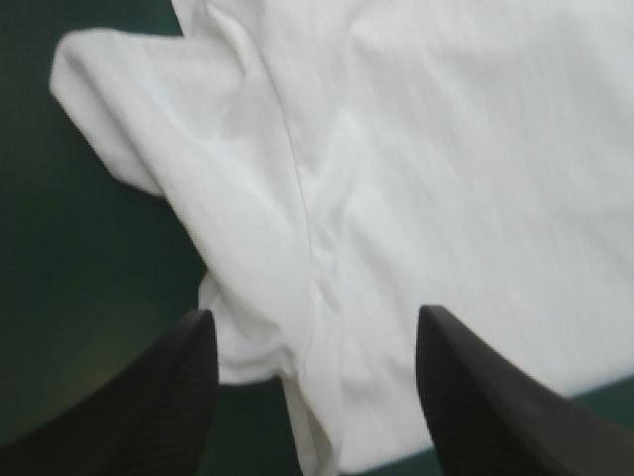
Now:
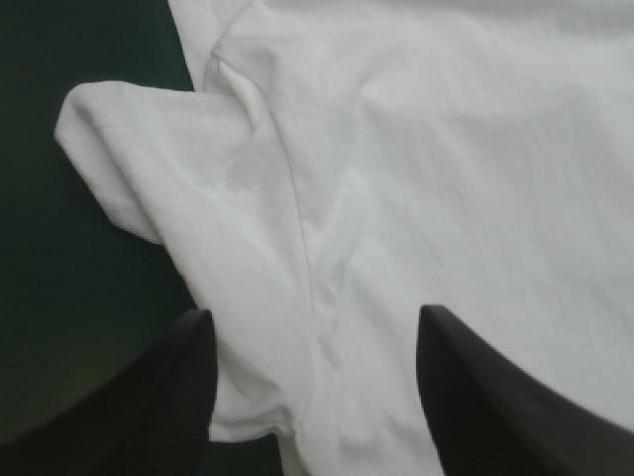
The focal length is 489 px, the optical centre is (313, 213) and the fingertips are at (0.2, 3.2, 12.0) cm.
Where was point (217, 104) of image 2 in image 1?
[207, 49]
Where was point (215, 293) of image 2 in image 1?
[216, 238]
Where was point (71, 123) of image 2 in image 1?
[65, 75]
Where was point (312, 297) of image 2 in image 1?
[310, 243]
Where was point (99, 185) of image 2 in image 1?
[97, 137]
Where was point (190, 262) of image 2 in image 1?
[190, 210]
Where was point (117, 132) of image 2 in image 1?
[110, 83]
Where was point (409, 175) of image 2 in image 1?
[402, 115]
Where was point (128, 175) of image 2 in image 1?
[125, 126]
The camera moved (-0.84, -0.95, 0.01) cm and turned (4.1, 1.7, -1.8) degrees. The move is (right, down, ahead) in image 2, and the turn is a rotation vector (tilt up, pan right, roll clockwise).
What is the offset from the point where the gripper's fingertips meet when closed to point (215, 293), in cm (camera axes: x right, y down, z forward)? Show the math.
Same point in image 1: (216, 238)
Lens distortion: small
With the camera's turn undone = (216, 238) rotated by (-4.1, -1.7, 1.8) degrees = (199, 270)
Parallax in y = 270 - 293 = -23 px
Pixels from centre = 270 - 213 = 57 px
Depth = (focal length * move down - pixels from centre * move ahead) / parallax = (489 * (-0.95) - 57 * 0.01) / (-23) = (-464.55 - 0.57) / (-23) = -465.12 / (-23) = 20.2 cm
Right of the camera = (x - centre x) * depth / focal length = (215 - 313) * 20.2 / 489 = -4.0 cm
Down from the camera = (y - centre y) * depth / focal length = (293 - 213) * 20.2 / 489 = 3.3 cm
From the fingertips = (right, down, depth) - fingertips = (-4.0, 3.3, 20.2) - (0.2, 3.2, 12.0) = (-4.2, 0.1, 8.2) cm
Between the fingers? no
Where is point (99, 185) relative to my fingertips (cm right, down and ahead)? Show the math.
Same point in image 1: (97, 137)
Lens distortion: small
With the camera's turn undone = (97, 137) rotated by (-4.1, -1.7, 1.8) degrees = (83, 165)
Parallax in y = 165 - 185 = -20 px
Pixels from centre = 165 - 213 = -48 px
Depth = (focal length * move down - pixels from centre * move ahead) / parallax = (489 * (-0.95) - (-48) * 0.01) / (-20) = (-464.55 - (-0.48)) / (-20) = -464.07 / (-20) = 23.2 cm
Right of the camera ~ -10.0 cm
Down from the camera ~ -1.3 cm
From the fingertips = (right, down, depth) - fingertips = (-10.0, -1.3, 23.2) - (0.2, 3.2, 12.0) = (-10.2, -4.5, 11.2) cm
Between the fingers? no
